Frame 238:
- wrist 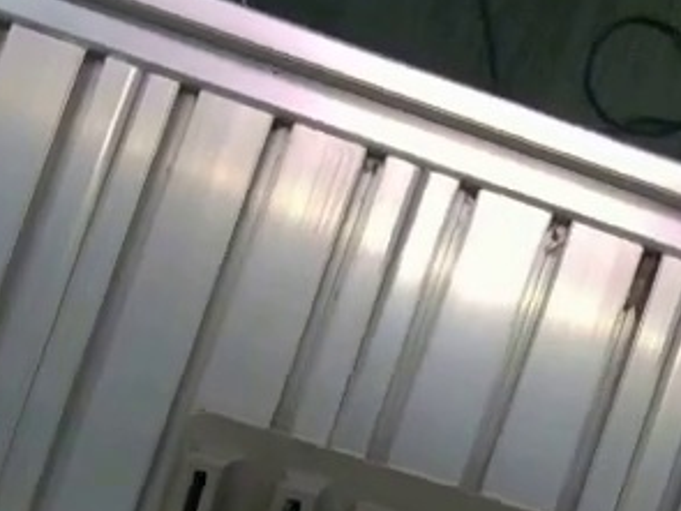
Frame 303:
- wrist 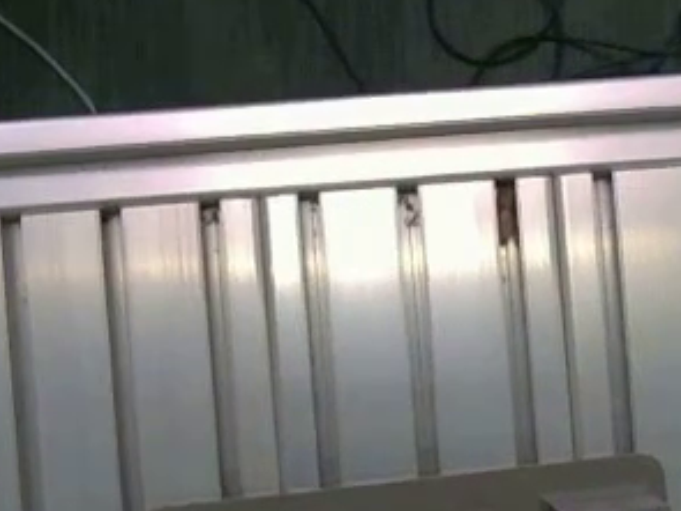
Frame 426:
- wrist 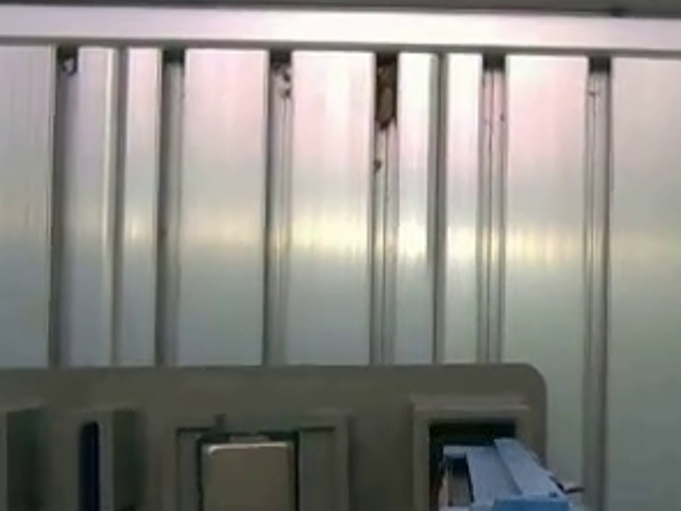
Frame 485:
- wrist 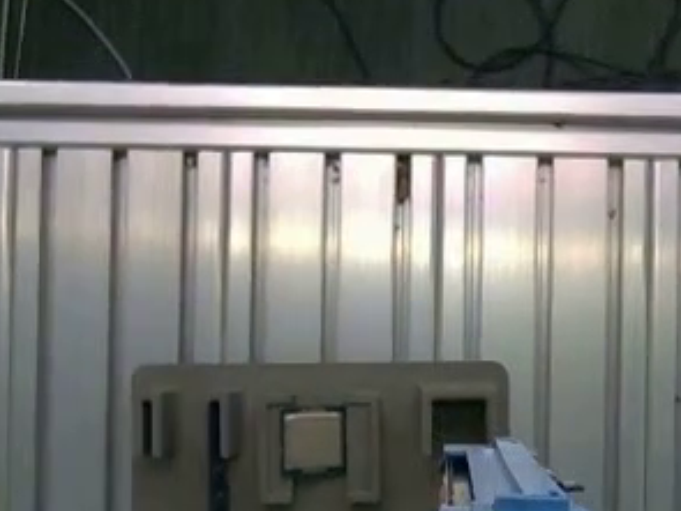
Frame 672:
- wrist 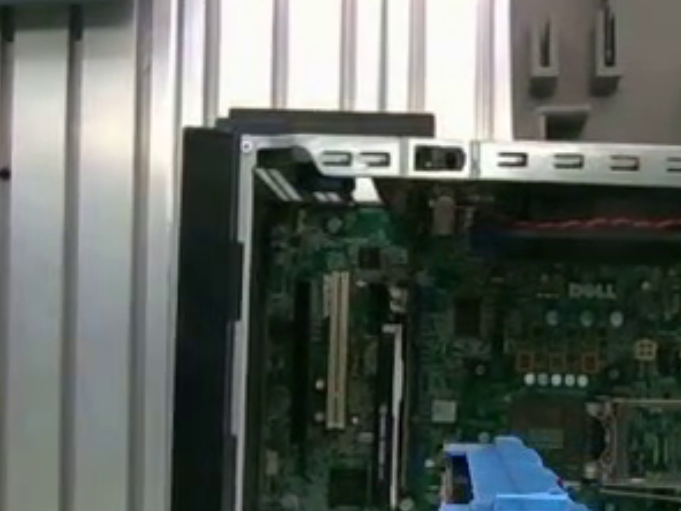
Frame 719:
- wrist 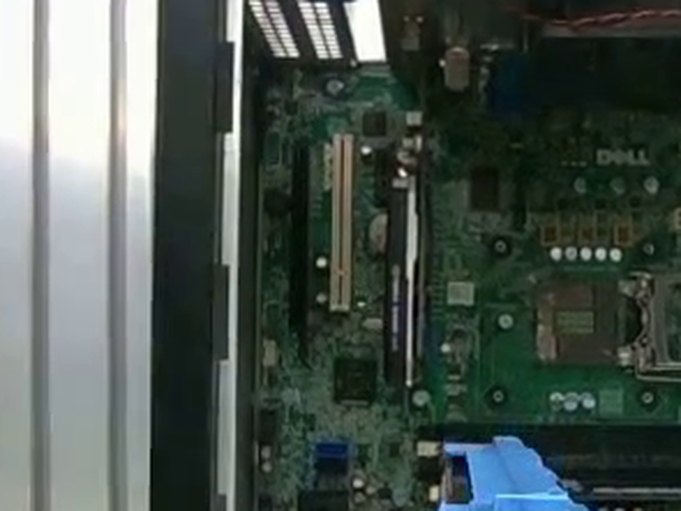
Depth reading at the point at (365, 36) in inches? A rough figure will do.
18
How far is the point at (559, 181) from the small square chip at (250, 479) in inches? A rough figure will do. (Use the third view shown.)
6
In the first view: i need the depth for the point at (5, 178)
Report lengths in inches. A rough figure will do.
15
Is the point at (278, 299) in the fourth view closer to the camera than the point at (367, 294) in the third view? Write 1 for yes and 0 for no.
0
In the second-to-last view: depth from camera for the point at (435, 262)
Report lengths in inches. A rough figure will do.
20
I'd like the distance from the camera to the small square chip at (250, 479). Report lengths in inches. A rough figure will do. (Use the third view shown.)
13
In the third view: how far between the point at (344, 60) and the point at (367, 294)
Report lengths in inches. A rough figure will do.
3
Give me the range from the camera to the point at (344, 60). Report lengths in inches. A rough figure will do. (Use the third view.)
14
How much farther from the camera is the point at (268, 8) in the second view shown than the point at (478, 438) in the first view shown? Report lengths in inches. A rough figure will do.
36
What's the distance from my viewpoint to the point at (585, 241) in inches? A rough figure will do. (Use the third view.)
13
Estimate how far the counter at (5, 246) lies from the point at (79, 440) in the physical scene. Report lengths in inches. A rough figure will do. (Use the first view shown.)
3
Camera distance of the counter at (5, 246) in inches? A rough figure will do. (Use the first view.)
15
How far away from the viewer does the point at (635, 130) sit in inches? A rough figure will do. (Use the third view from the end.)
20
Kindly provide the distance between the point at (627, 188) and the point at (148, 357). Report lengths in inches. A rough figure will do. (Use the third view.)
7
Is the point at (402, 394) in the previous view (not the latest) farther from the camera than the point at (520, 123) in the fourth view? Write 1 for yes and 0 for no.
0
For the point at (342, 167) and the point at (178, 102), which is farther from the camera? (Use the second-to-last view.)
point at (178, 102)
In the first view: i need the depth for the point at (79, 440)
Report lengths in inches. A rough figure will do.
15
